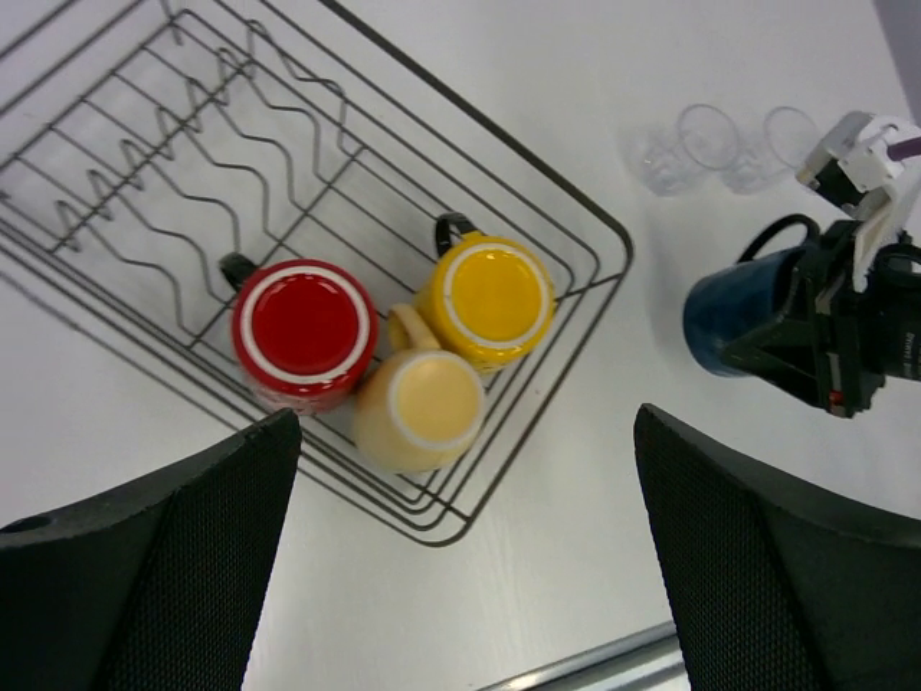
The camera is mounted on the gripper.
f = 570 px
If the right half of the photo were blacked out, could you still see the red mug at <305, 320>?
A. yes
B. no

A

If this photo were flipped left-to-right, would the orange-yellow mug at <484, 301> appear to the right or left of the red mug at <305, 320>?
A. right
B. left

B

